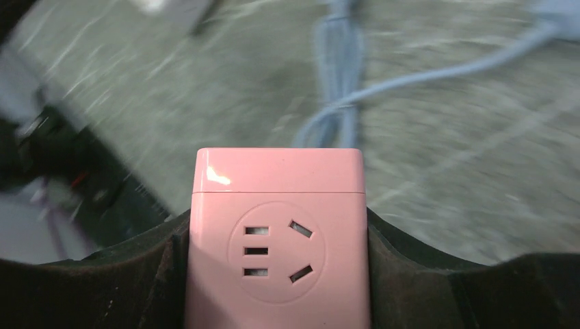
Compute the depth of the spot at (96,229) in camera coordinates. [mm]
430 millimetres.
What distance is there between the spot at (541,240) and the spot at (96,229) (mm)?
530 millimetres.
Depth to the spot at (446,44), please. [mm]
266 millimetres.
What's the camera depth reading for the spot at (473,231) (mm)?
259 millimetres.
